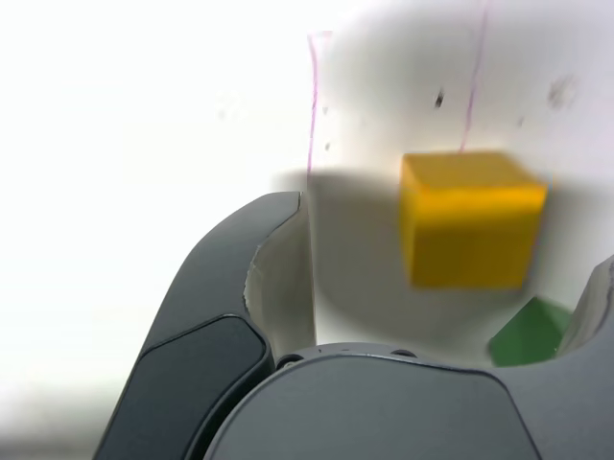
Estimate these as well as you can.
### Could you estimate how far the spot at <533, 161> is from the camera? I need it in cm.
15.3 cm

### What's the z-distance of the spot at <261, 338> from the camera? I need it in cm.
6.9 cm

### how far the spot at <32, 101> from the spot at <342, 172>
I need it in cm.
13.8 cm

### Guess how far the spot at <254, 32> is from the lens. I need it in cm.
14.0 cm

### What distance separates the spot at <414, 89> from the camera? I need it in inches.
5.7 in

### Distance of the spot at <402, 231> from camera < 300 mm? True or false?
true

